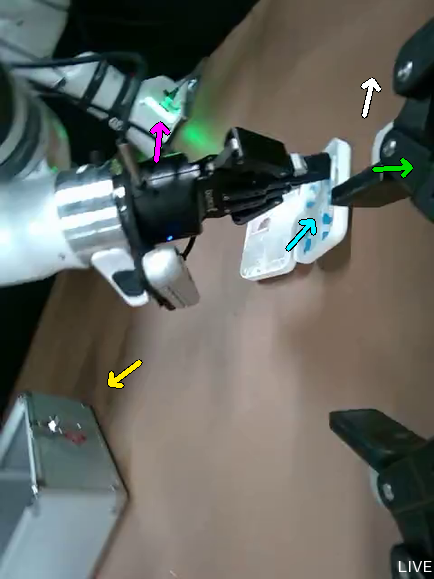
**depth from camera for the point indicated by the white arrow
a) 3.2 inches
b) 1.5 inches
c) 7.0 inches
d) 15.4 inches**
d

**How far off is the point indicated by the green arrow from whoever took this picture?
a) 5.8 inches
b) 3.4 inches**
b

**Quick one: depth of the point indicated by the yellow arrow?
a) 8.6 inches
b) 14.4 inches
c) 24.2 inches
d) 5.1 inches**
c

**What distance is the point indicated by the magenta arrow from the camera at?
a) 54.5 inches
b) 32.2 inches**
b

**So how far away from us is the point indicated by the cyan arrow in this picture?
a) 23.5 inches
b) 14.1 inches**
b

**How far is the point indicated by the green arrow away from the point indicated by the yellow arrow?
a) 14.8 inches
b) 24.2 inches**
b

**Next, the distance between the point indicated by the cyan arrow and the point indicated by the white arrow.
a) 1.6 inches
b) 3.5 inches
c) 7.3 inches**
c

